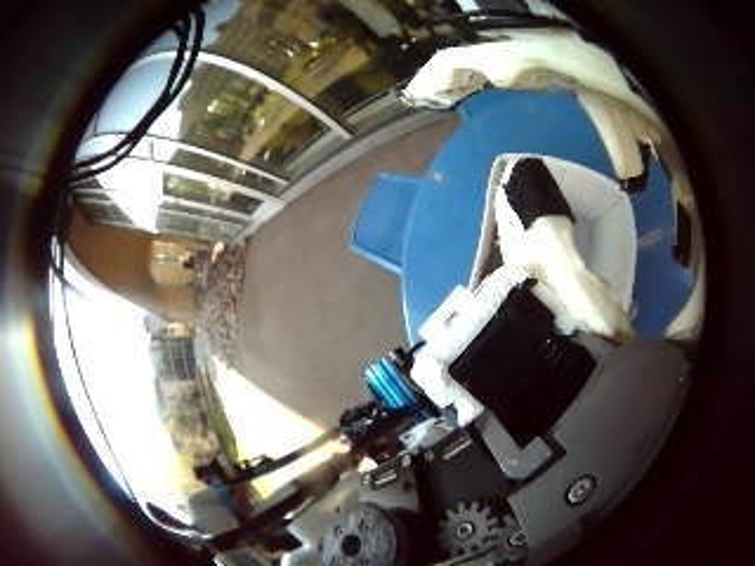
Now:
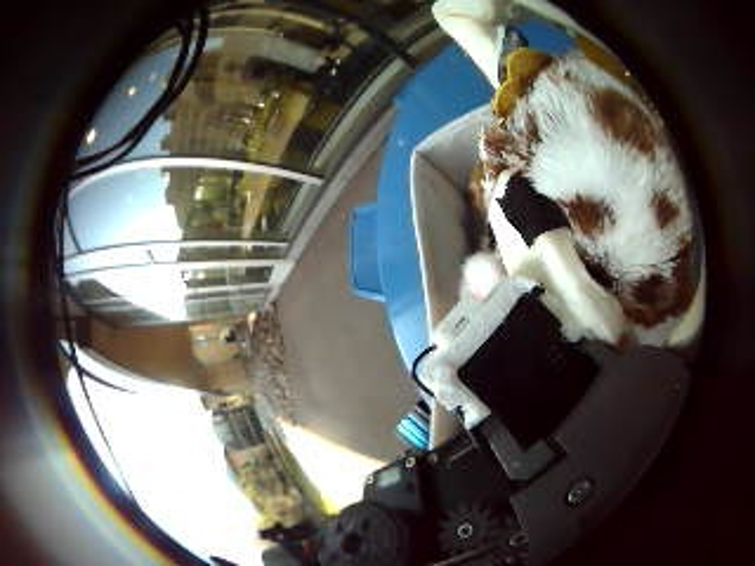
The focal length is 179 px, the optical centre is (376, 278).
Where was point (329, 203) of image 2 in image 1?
[345, 160]
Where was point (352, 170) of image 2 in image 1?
[381, 140]
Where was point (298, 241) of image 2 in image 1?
[300, 184]
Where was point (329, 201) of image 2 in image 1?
[346, 158]
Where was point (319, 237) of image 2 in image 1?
[321, 188]
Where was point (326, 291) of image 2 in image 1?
[309, 242]
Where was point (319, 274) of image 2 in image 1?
[307, 224]
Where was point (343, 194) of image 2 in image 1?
[362, 157]
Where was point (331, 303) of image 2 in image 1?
[310, 255]
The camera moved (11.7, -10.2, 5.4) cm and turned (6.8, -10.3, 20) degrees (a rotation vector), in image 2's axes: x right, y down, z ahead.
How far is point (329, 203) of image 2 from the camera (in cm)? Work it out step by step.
In image 1: (345, 160)
Lens distortion: too large to triangulate
Depth ≈ 177.6 cm
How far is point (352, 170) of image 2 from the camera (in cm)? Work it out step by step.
In image 1: (381, 140)
Lens distortion: too large to triangulate
Depth ≈ 148.3 cm
